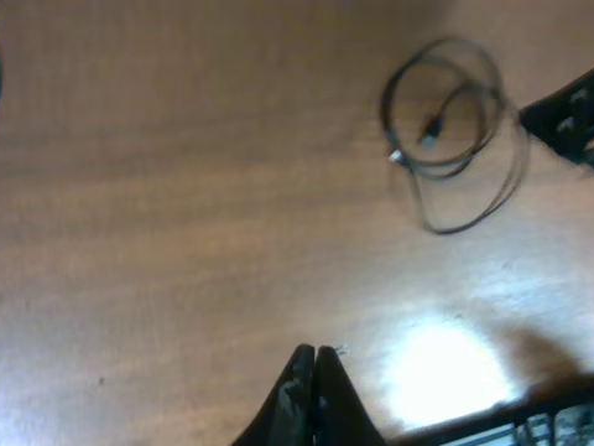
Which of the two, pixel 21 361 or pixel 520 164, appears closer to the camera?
pixel 21 361

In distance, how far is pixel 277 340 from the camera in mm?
392

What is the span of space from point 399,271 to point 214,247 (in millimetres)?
187

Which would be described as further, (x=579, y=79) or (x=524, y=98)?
(x=524, y=98)

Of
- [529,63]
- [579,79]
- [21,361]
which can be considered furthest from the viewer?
[529,63]

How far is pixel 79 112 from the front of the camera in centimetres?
34.3

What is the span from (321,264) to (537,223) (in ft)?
0.849

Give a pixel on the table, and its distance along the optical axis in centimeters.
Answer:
(175,273), 36.9 centimeters

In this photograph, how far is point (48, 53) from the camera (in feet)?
1.102

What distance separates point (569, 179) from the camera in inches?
17.49

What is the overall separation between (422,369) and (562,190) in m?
0.262

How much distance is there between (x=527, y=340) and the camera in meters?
0.452

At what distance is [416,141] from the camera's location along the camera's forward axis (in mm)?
403

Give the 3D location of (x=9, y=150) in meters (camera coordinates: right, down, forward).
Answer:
(-0.230, -0.058, 0.336)

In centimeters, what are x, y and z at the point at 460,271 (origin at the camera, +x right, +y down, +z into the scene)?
(17.9, 5.3, 42.6)

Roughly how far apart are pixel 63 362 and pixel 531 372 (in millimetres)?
493

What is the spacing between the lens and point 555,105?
283 millimetres

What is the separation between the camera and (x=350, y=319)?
15.97 inches
